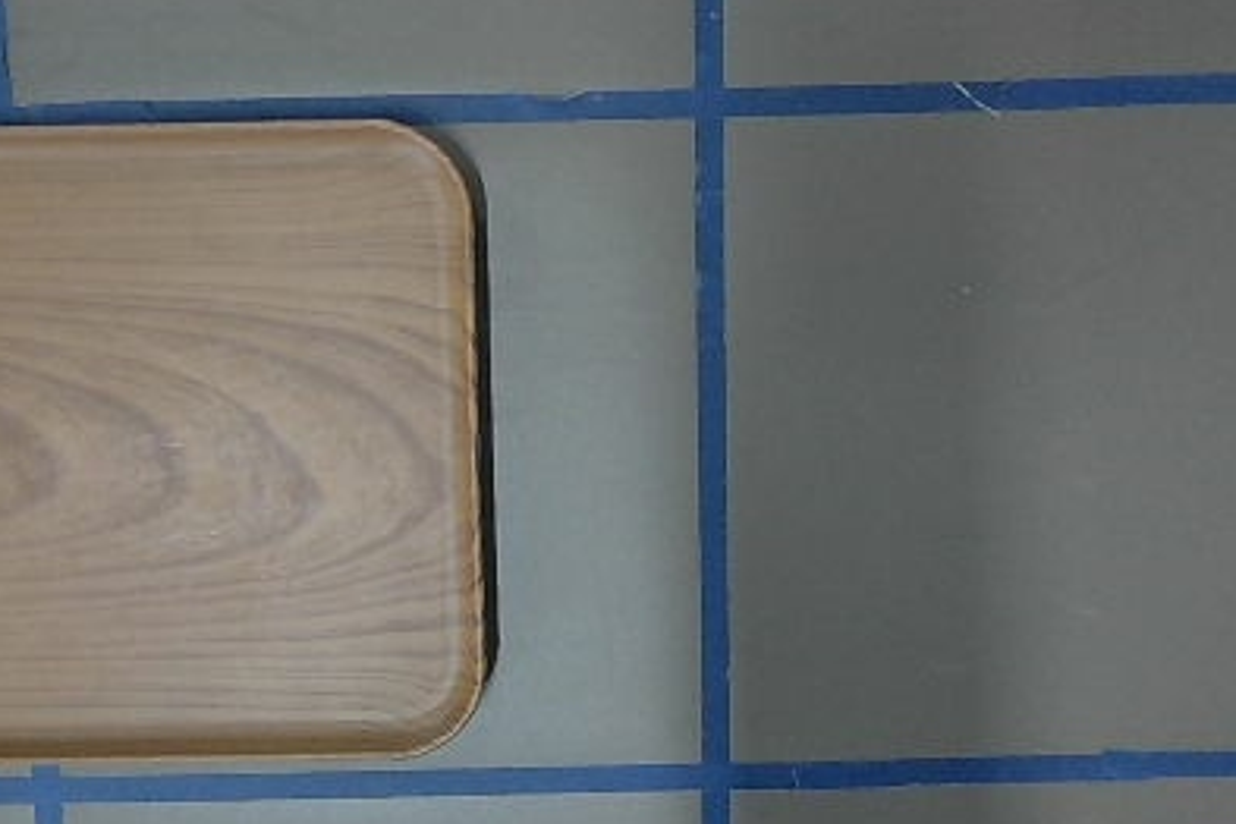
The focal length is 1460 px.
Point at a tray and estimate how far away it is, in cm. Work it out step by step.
Position in the image: (11, 438)
Edge pixels: (28, 130), (37, 756)
Size in the image = sqrt((37 - 28)**2 + (756 - 130)**2) = 626 px
Real size ~ 22.3 cm
Depth = focal length * real size / size in the image = 1460 * 22.3 / 626 = 52.0 cm
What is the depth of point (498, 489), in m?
0.514
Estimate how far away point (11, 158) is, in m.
0.500
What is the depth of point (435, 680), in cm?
52.1
